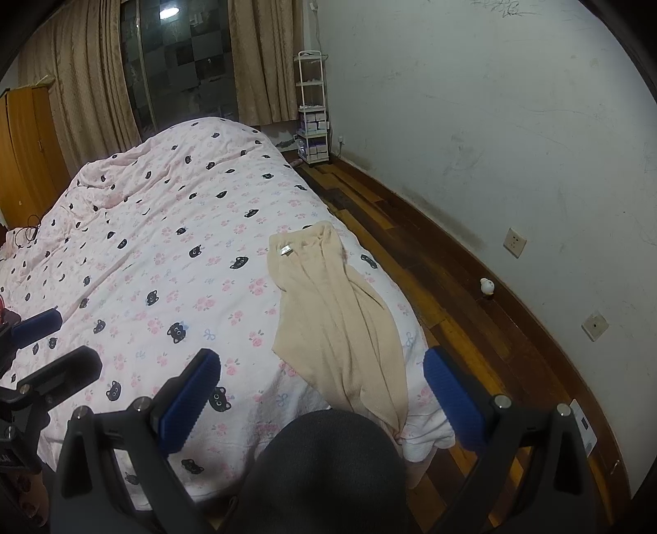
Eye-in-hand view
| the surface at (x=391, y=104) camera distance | 113.7 centimeters |
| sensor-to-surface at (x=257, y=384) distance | 28.0 centimeters |
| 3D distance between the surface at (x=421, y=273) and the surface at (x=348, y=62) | 147.0 centimeters |
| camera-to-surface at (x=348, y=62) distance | 125.3 centimeters |
